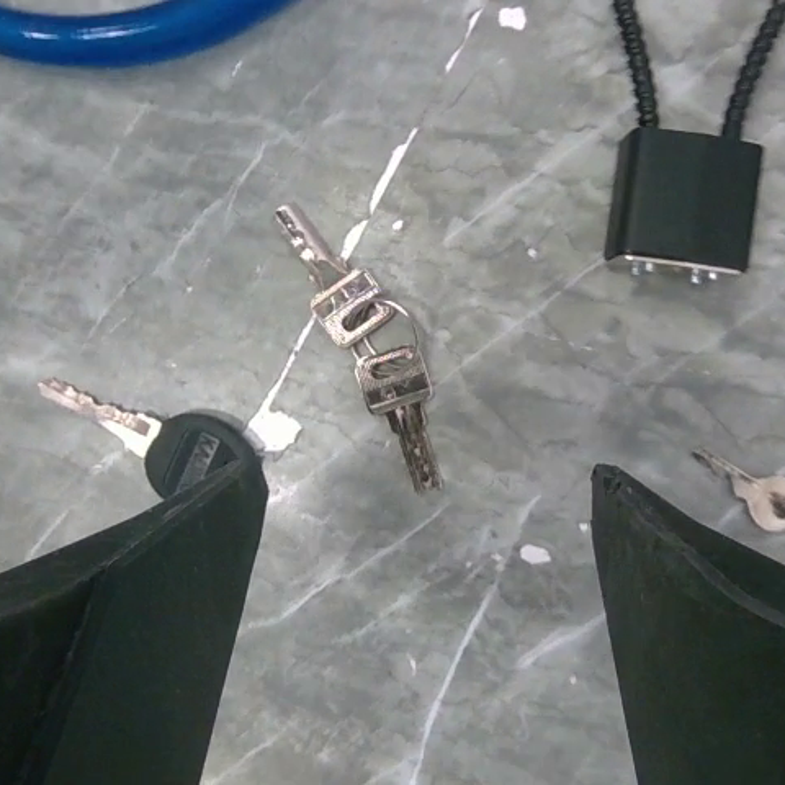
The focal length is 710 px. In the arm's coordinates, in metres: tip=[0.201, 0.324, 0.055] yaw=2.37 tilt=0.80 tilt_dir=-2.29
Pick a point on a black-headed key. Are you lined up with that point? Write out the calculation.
Black-headed key: pixel (177, 453)
Where the gripper would land, going straight down: (439, 446)
Error right in the picture ~ -0.070 m
Error up in the picture ~ -0.001 m
Picture right, in the arm's axes = (cos(yaw), sin(yaw)) = (cos(2.37), sin(2.37)) = (-0.717, 0.697)
Picture up, in the arm's axes = (-sin(yaw), cos(yaw)) = (-0.697, -0.717)
Move = error right * picture right + error up * picture up = -0.070 * (-0.717, 0.697) + (-0.001) * (-0.697, -0.717) = (0.051, -0.048) m
Goal = tip + move = (0.201, 0.324) + (0.051, -0.048) = (0.252, 0.276) m
Distance to move = sqrt(0.051**2 + (-0.048)**2) = 0.070 m
Lined up (within 0.02 m)? 0.070 >= 0.02, so no
